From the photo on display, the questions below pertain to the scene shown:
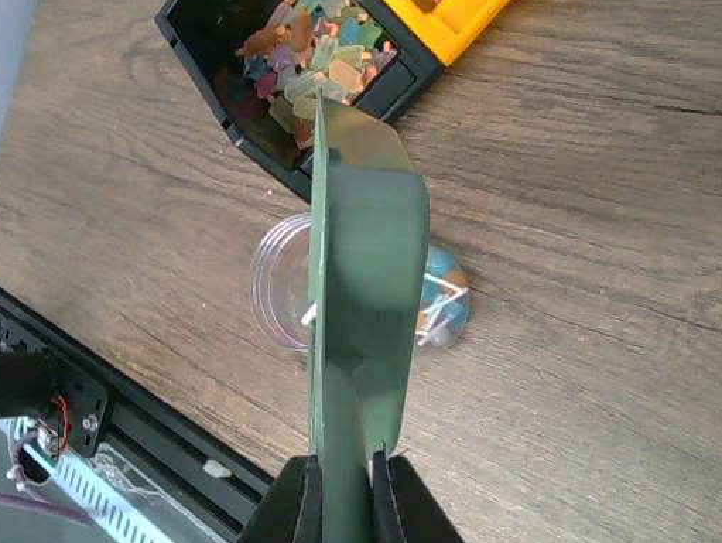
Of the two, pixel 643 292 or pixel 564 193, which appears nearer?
pixel 643 292

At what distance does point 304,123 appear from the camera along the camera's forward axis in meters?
0.406

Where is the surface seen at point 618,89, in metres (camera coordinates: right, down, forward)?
(0.142, -0.100, 0.311)

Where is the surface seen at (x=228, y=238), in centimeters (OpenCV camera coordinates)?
(-10.8, -2.7, 44.4)

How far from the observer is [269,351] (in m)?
0.410

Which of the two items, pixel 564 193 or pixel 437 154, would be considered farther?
pixel 437 154

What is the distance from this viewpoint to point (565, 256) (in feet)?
1.029

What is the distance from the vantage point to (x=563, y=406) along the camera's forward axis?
30.4 cm

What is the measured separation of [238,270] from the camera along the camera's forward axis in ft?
1.427

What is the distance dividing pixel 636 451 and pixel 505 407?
0.069m

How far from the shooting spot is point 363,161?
0.392ft

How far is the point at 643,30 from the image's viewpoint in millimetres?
309

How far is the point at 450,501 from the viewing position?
32.9 centimetres

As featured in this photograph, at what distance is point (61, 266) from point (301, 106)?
33.0 cm

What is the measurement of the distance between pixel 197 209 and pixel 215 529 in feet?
0.847

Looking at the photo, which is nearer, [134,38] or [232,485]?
[232,485]

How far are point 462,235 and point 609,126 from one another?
0.329 feet

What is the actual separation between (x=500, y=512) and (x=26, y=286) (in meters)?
0.542

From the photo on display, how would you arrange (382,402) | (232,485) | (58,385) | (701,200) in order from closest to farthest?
(382,402), (701,200), (232,485), (58,385)

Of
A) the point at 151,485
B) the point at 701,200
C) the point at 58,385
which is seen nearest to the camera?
the point at 701,200

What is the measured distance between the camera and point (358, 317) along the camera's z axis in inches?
4.62

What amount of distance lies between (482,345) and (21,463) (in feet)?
1.663

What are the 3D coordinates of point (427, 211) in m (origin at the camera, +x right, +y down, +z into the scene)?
(0.014, -0.013, 0.118)
